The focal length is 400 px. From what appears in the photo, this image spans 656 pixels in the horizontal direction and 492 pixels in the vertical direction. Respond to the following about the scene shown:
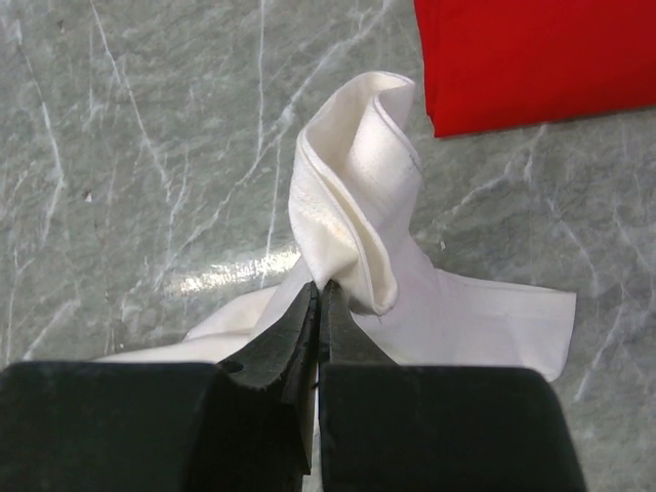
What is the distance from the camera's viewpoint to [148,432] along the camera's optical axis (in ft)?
0.10

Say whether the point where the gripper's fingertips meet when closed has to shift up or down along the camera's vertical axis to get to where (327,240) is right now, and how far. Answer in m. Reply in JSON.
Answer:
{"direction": "up", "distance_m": 0.020}

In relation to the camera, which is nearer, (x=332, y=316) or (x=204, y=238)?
(x=332, y=316)

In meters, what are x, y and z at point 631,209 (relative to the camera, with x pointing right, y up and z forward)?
(0.229, 0.027, 0.308)

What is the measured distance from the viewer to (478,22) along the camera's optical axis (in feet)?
1.04

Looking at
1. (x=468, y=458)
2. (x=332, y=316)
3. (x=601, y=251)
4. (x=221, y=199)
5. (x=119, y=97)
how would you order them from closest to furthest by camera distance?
(x=468, y=458)
(x=332, y=316)
(x=601, y=251)
(x=221, y=199)
(x=119, y=97)

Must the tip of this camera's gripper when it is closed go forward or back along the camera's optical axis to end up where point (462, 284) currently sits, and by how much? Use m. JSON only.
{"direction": "forward", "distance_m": 0.180}

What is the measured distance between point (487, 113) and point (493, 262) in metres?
0.12

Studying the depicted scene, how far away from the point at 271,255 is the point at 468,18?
26.0 cm

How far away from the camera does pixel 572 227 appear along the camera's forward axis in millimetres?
317

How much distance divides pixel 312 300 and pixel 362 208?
40 mm

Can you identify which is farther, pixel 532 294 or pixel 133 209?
pixel 133 209

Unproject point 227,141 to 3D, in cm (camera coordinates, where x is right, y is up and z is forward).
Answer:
(-10.6, 9.9, 38.9)

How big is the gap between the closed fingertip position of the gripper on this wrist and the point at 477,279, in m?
0.22

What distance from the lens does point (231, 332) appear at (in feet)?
1.20

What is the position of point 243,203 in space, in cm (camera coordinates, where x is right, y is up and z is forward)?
(-8.8, 3.9, 38.2)

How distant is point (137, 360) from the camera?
394mm

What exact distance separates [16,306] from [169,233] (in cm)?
20.5

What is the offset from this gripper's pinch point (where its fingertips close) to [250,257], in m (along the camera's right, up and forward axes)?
(-0.075, 0.006, 0.228)

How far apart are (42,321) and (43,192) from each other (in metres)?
0.14

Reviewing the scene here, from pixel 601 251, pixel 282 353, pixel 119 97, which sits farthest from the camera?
pixel 119 97

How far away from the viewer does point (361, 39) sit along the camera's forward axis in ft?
1.20

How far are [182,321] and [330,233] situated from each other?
0.975 feet

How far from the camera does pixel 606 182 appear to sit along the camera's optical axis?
1.027 ft

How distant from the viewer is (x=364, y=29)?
0.36 meters

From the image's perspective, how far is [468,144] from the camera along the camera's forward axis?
1.110ft

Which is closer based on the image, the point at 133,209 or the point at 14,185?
the point at 133,209
